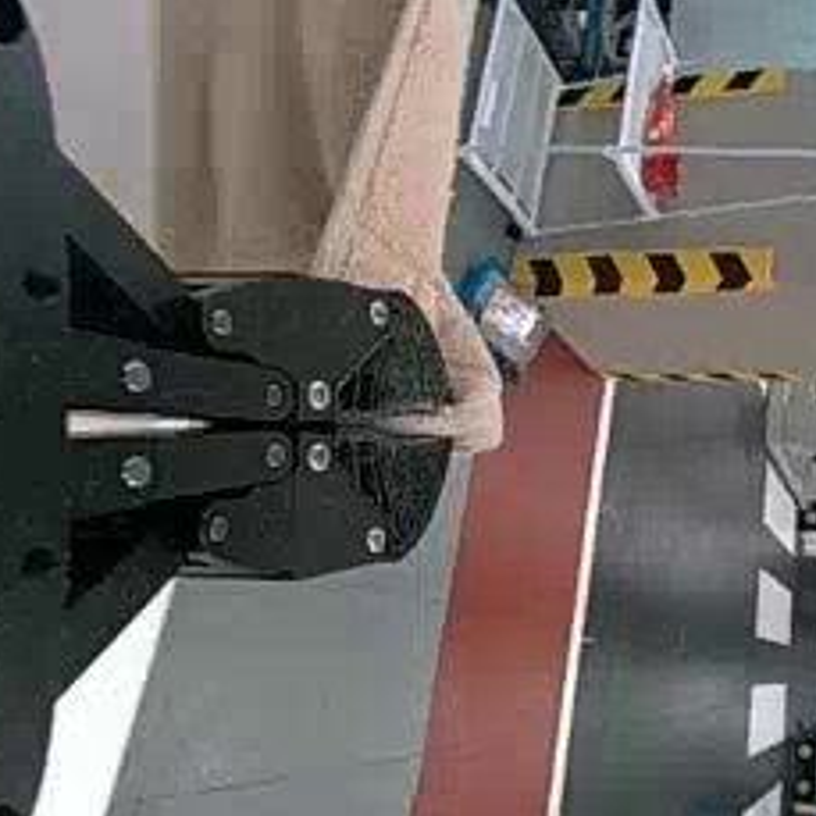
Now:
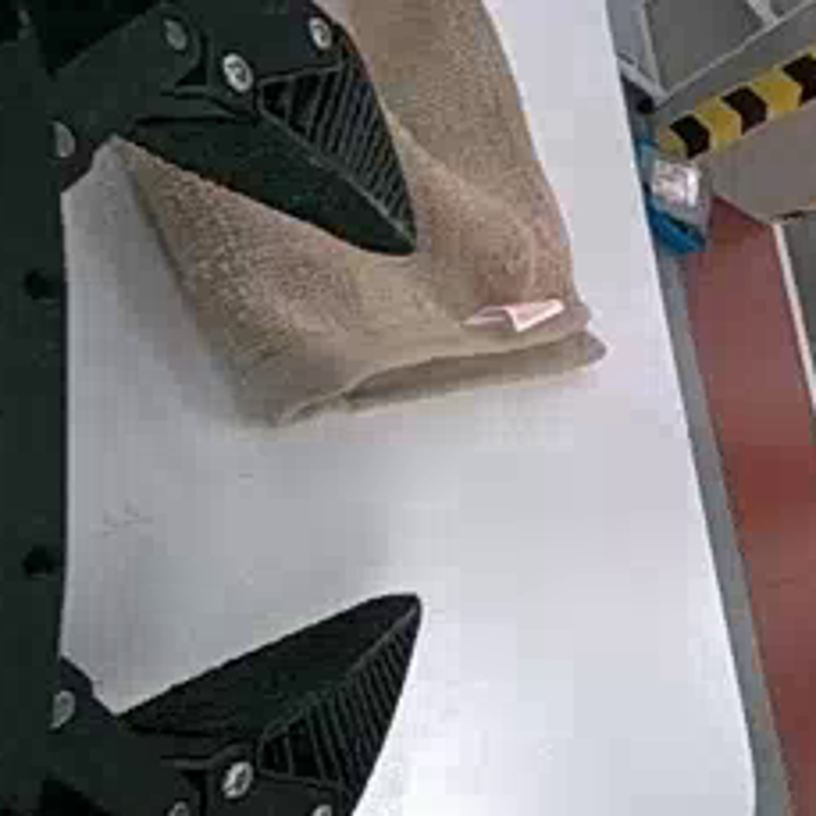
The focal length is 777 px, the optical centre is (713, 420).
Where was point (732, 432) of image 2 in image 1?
[478, 571]
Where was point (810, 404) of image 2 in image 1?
[579, 559]
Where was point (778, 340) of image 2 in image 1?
[569, 488]
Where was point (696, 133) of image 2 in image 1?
[550, 277]
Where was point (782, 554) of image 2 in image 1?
[485, 709]
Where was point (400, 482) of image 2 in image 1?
out of view
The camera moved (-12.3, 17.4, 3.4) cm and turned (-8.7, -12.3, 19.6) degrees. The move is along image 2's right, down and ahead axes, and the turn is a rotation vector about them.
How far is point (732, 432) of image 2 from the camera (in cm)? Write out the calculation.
Match in image 1: (478, 571)
Lens distortion: small
With the camera's turn undone = (478, 571) rotated by (8.7, 12.3, -19.6) degrees = (692, 488)
Disparity in y = 488 - 432 = 56 px
Pixels from centre = 488 - 420 = 68 px
Depth = (focal length * move down - pixels from centre * move ahead) / disparity = (777 * 17.4 - 68 * 3.4) / 56 = (13519.8 - 231.2) / 56 = 13288.6 / 56 = 237.3 cm
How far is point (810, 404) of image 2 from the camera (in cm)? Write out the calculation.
Match in image 1: (579, 559)
Lens distortion: small
With the camera's turn undone = (579, 559) rotated by (8.7, 12.3, -19.6) degrees = (778, 449)
Disparity in y = 449 - 404 = 45 px
Pixels from centre = 449 - 420 = 29 px
Depth = (focal length * move down - pixels from centre * move ahead) / disparity = (777 * 17.4 - 29 * 3.4) / 45 = (13519.8 - 98.6) / 45 = 13421.2 / 45 = 298.2 cm
